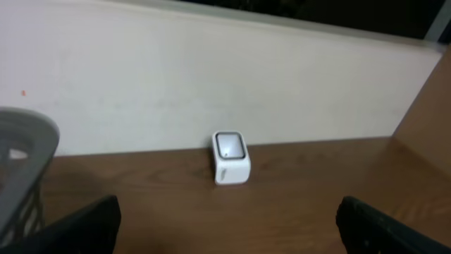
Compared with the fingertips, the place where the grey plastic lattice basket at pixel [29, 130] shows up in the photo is higher.
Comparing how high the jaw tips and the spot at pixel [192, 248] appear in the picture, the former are higher.
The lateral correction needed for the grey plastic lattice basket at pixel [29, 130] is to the left.
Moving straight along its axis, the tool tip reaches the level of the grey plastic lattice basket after 4.9 inches.
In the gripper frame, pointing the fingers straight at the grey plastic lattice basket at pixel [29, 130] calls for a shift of 7.6 inches left and 1.1 inches down.
